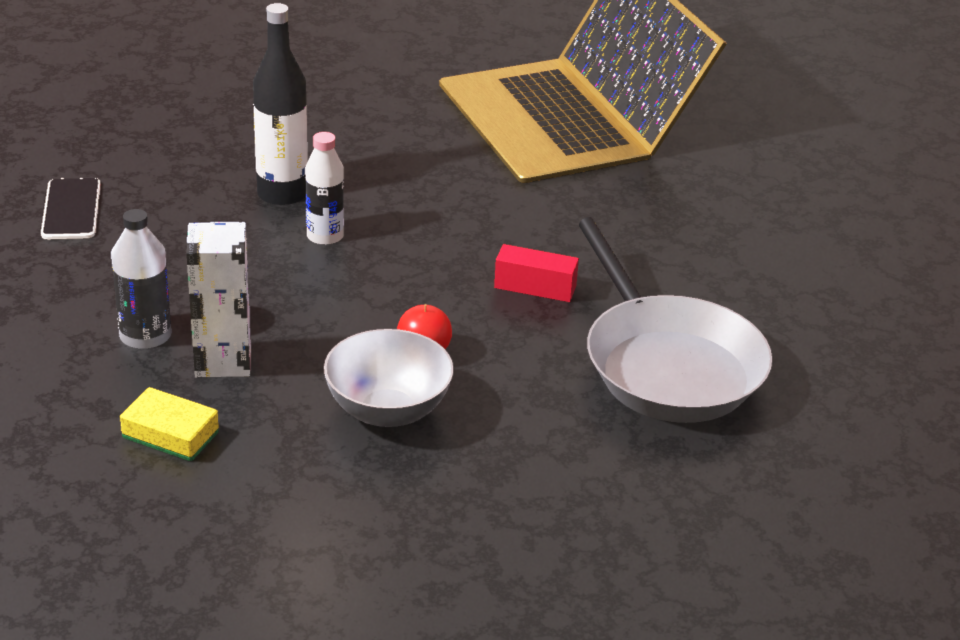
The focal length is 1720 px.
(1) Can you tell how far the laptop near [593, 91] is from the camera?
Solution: 2.85m
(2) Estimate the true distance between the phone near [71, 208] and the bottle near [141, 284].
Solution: 0.37m
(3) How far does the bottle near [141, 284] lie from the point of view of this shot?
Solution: 2.20m
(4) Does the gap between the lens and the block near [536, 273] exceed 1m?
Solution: yep
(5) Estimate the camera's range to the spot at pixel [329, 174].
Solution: 2.41m
